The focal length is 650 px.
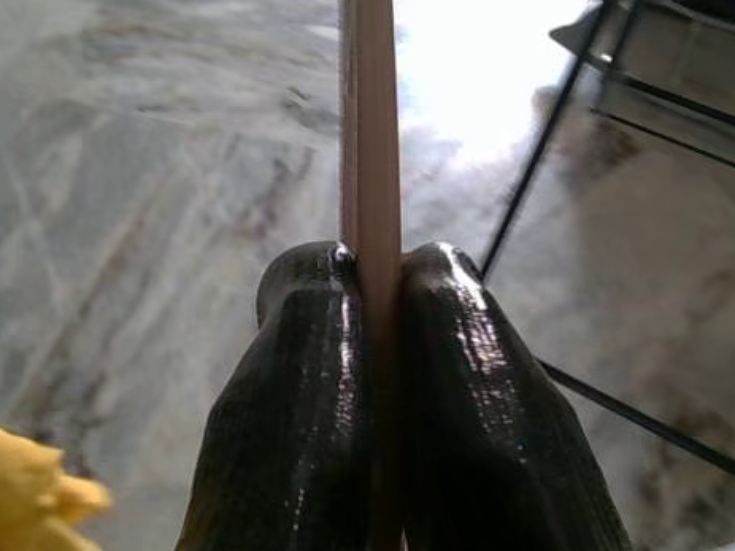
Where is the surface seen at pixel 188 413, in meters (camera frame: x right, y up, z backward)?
(-0.243, -0.186, -0.869)

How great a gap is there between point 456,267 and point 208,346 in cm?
88.7

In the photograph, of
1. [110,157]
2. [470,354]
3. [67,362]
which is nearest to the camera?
[470,354]

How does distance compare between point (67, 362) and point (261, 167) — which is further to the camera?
point (261, 167)

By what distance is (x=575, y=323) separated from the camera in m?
1.01

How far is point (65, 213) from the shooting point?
3.403 ft

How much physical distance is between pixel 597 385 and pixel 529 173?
1.114ft

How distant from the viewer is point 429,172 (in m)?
1.20

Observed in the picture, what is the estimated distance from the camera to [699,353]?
1000 mm

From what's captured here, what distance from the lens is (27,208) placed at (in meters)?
1.03

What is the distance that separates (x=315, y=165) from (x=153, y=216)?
0.30 meters

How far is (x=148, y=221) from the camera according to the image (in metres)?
1.05

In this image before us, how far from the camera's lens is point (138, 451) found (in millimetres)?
832

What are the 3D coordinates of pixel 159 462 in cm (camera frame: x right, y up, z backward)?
(-26.8, -24.1, -82.7)

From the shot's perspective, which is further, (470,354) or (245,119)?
(245,119)

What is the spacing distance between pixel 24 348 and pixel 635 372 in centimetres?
87.6

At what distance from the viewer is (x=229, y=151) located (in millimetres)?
1167
